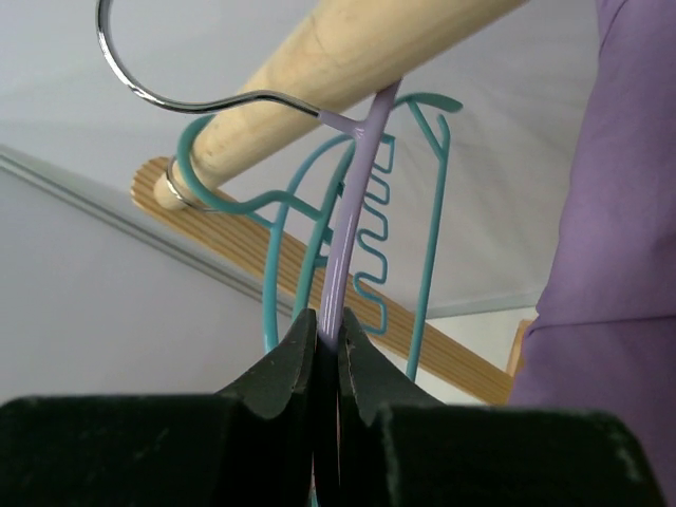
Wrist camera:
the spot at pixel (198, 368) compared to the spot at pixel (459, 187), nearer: the spot at pixel (459, 187)
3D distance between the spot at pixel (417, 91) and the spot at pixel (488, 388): 36.5 cm
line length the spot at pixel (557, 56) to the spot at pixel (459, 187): 19.4 cm
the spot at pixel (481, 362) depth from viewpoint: 51.2 cm
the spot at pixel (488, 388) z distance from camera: 51.9 cm
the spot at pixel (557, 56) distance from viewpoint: 34.8 cm
